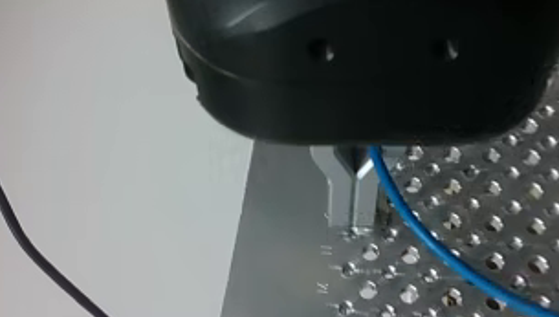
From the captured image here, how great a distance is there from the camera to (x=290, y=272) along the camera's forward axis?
282 millimetres

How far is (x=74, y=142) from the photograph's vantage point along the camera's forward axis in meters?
0.357

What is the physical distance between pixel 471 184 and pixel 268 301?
123 mm

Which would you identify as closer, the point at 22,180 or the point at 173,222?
the point at 173,222

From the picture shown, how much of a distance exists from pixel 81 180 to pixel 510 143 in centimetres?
24.8

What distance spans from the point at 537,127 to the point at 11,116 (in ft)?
1.066

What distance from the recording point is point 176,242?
1.007 ft

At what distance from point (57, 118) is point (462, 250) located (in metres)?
0.263

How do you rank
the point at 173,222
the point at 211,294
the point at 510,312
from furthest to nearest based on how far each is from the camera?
the point at 173,222 > the point at 211,294 > the point at 510,312

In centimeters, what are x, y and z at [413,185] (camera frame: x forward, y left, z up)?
(29.8, -7.2, -1.5)

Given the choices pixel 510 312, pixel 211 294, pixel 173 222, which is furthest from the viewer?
pixel 173 222

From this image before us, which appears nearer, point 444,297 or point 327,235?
point 444,297

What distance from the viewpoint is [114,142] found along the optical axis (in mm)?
351

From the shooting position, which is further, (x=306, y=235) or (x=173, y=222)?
(x=173, y=222)

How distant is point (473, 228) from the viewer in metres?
0.277

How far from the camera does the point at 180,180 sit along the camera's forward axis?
0.327 m

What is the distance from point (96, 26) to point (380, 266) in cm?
26.7

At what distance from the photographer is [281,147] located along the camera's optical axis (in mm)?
322

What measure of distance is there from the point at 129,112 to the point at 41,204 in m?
0.076

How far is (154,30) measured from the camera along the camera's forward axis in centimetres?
39.5

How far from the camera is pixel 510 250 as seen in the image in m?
0.268

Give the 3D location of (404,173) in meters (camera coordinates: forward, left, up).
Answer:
(0.300, -0.068, -0.008)

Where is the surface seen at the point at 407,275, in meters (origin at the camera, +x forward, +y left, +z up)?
(0.271, -0.064, -0.058)
